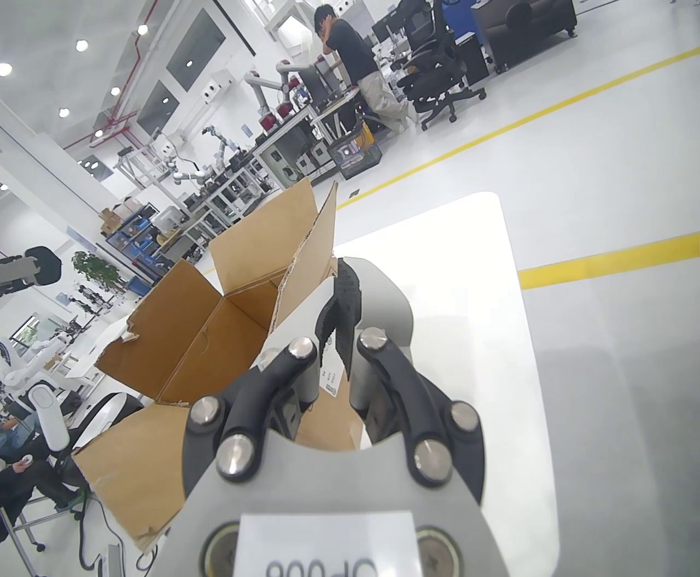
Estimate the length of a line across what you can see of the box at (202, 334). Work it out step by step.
Physical size ≈ 42.9 cm
Endpoints: (99, 495), (303, 180)
Size in the image = √((303 - 99)² + (495 - 180)²) = 375 px
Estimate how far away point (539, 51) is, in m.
2.456
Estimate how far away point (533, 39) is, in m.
2.359
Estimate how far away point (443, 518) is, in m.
0.047
